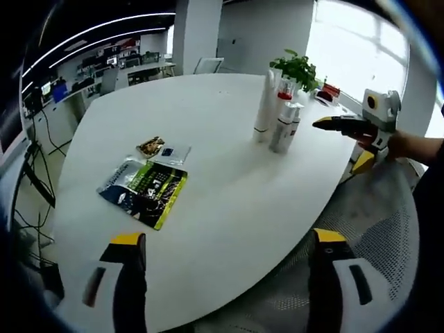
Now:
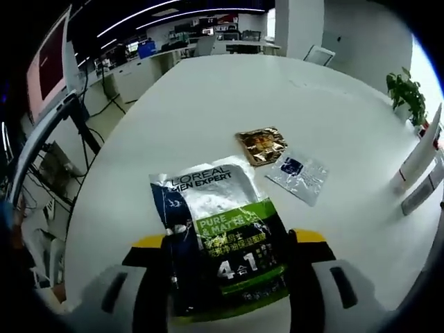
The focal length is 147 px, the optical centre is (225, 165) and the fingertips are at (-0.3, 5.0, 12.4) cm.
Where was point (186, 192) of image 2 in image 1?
[115, 182]
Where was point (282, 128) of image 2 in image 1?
[162, 135]
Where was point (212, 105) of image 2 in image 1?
[121, 133]
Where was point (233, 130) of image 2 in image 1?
[134, 144]
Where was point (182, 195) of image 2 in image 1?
[114, 185]
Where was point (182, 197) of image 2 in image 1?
[115, 185]
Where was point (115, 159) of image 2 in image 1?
[72, 184]
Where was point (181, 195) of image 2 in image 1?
[114, 185]
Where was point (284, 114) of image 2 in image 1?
[170, 124]
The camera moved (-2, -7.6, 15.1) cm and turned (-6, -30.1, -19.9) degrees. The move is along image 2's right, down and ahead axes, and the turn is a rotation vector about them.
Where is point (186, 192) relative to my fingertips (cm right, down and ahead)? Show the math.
Match in image 1: (115, 182)
Lens distortion: too large to triangulate
Estimated depth: about 14.5 cm
Right of the camera = (x - centre x) * depth / focal length = (186 - 225) * 14.5 / 147 = -3.8 cm
Down from the camera = (y - centre y) * depth / focal length = (192 - 165) * 14.5 / 147 = 2.7 cm
Offset = (right, down, depth) - fingertips = (-3.8, 2.7, 14.5) - (-0.3, 5.0, 12.4) = (-3.5, -2.3, 2.1) cm
Would the fingertips close on that exact spot? no
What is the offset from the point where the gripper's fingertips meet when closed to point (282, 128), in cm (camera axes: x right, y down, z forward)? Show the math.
Match in image 1: (162, 135)
Lens distortion: too large to triangulate
Estimated depth: about 21.3 cm
Right of the camera: about 9.0 cm
Down from the camera: about -5.8 cm
Offset = (right, down, depth) - fingertips = (9.0, -5.8, 21.3) - (-0.3, 5.0, 12.4) = (9.3, -10.8, 8.9) cm
Would the fingertips close on that exact spot? no
